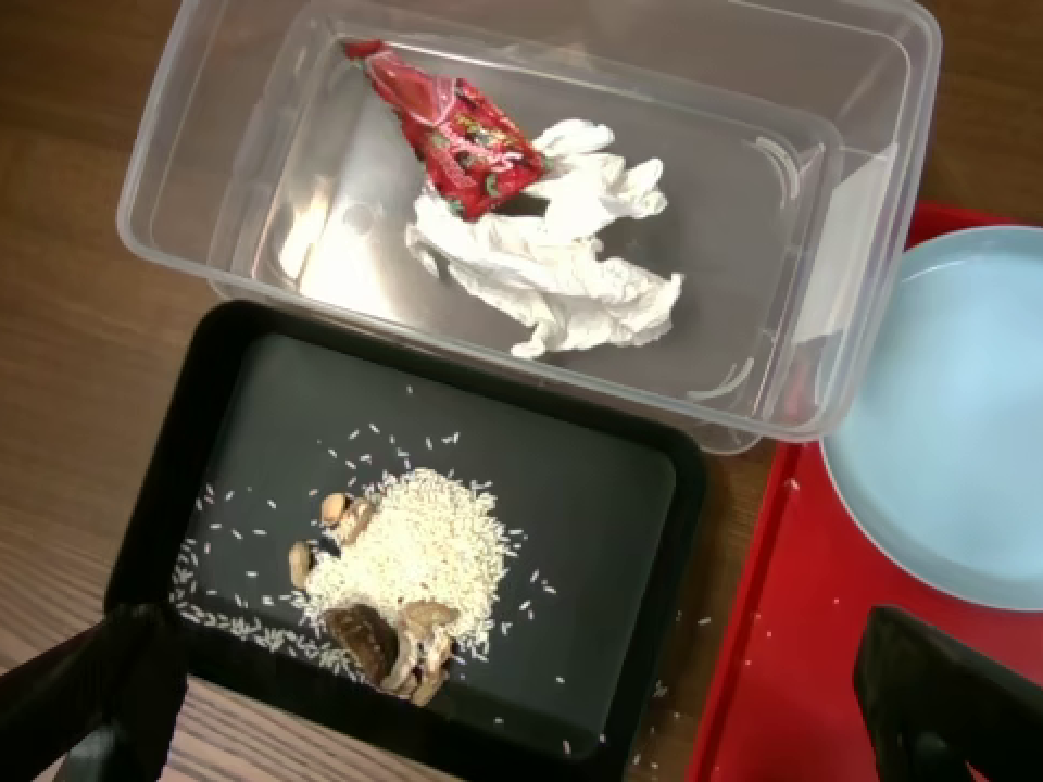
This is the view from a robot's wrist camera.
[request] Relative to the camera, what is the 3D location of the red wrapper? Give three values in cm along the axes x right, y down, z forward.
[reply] (-1.9, -11.9, 36.3)
